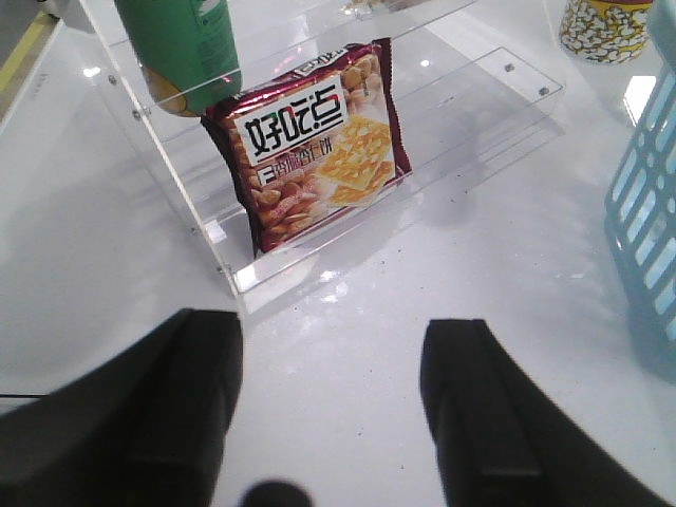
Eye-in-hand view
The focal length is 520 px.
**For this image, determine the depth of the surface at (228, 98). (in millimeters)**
341 mm.

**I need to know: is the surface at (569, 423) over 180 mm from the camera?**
Nope.

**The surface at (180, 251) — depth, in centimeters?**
41.8 cm.

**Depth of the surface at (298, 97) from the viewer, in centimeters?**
34.2 cm.

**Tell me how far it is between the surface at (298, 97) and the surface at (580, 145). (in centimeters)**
28.3 cm.

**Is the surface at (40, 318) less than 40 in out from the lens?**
Yep.

